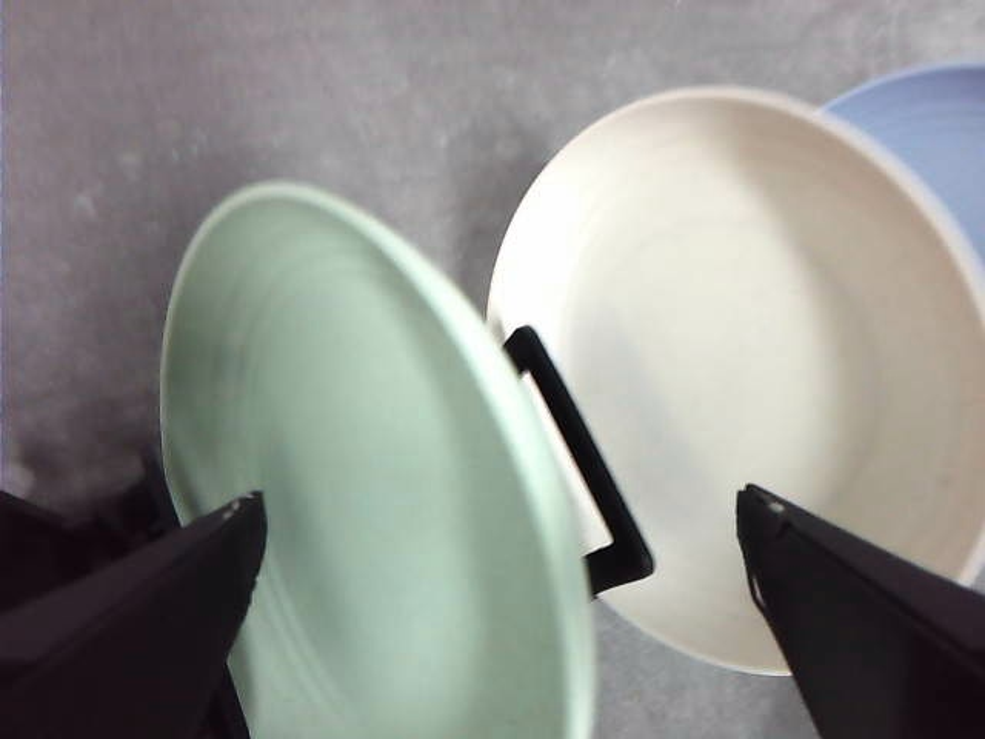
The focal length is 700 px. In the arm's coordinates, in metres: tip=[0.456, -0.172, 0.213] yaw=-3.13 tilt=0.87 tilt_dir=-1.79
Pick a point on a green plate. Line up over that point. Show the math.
Green plate: pixel (370, 494)
Going straight down, the gripper lands at: (446, 598)
Error right in the image ≈ -0.021 m
Error up in the image ≈ 0.029 m
Image right, in the arm's axes = (cos(yaw), sin(yaw)) = (cos(-3.13), sin(-3.13)) = (-1.000, -0.012)
Image up, in the arm's axes = (-sin(yaw), cos(yaw)) = (0.012, -1.000)
Move = error right × image right + error up × image up = -0.021 × (-1.000, -0.012) + 0.029 × (0.012, -1.000) = (0.021, -0.029) m
Goal = tip + move = (0.456, -0.172) + (0.021, -0.029) = (0.477, -0.201) m
Distance to move = √(0.021² + (-0.029)²) = 0.036 m
Lined up before moving (within 0.02 m)? 0.036 ≥ 0.02, so no
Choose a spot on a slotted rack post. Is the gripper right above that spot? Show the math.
Slotted rack post: pixel (587, 462)
Going straight down, the gripper lands at: (446, 598)
Error right in the image ≈ 0.064 m
Error up in the image ≈ 0.062 m
Image right, in the arm's axes = (cos(yaw), sin(yaw)) = (cos(-3.13), sin(-3.13)) = (-1.000, -0.012)
Image up, in the arm's axes = (-sin(yaw), cos(yaw)) = (0.012, -1.000)
Move = error right × image right + error up × image up = 0.064 × (-1.000, -0.012) + 0.062 × (0.012, -1.000) = (-0.063, -0.063) m
Goal = tip + move = (0.456, -0.172) + (-0.063, -0.063) = (0.393, -0.235) m
Distance to move = √((-0.063)² + (-0.063)²) = 0.089 m
Lined up (within 0.02 m)? 0.089 ≥ 0.02, so no
